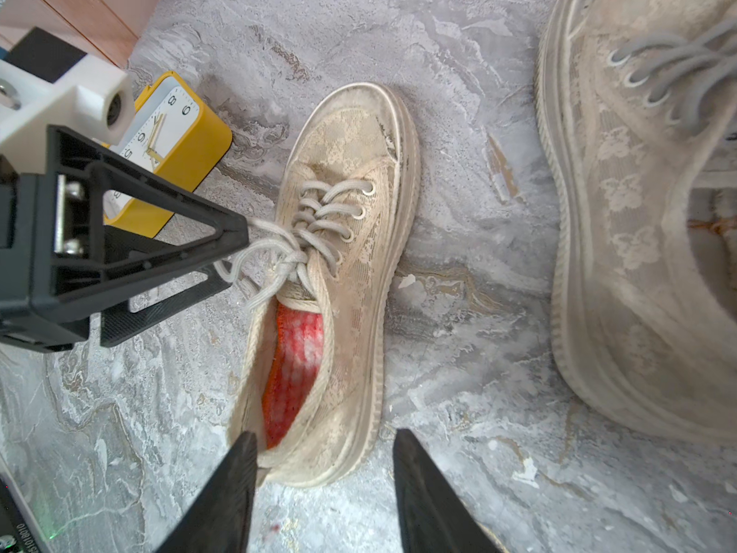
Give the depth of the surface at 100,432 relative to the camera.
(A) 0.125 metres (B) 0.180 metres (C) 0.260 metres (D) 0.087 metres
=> C
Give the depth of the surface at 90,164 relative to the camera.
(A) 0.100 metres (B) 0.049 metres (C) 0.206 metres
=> A
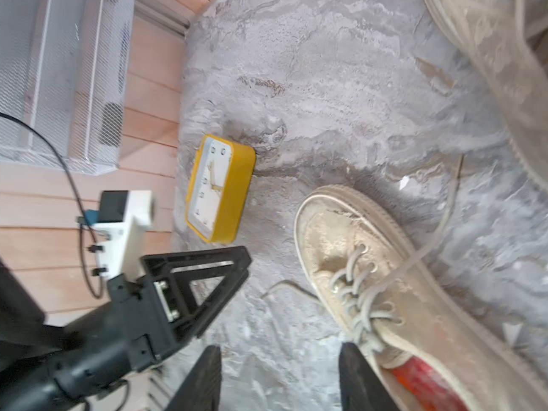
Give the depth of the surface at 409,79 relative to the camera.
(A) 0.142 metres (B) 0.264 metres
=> B
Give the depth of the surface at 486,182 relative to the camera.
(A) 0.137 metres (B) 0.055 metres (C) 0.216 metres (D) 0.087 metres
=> C
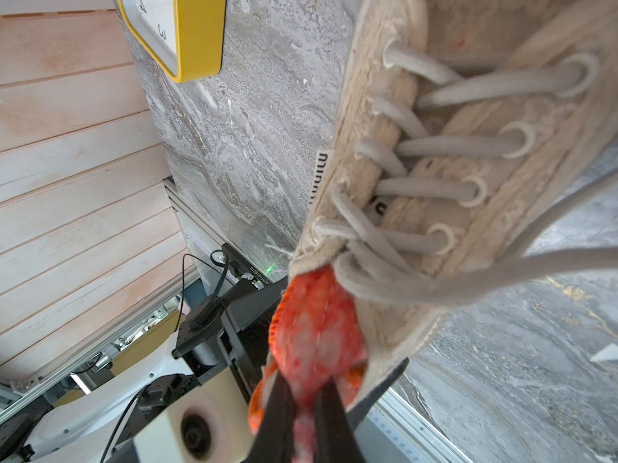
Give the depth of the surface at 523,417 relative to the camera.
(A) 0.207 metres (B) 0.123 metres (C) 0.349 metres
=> A
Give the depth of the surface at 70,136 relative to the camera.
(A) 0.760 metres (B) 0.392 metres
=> B
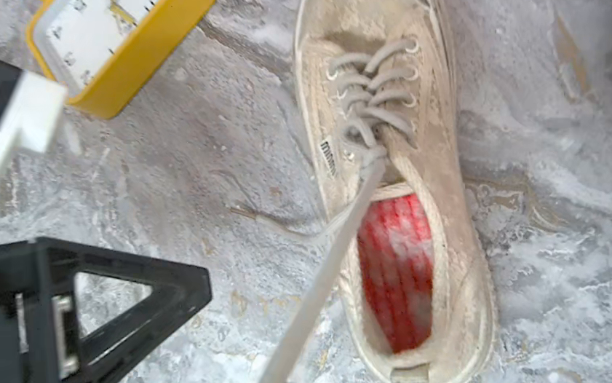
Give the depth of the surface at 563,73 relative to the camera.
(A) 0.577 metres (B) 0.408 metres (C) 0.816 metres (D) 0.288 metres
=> D
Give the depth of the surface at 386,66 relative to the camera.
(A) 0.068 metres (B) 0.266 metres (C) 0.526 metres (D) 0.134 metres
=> B
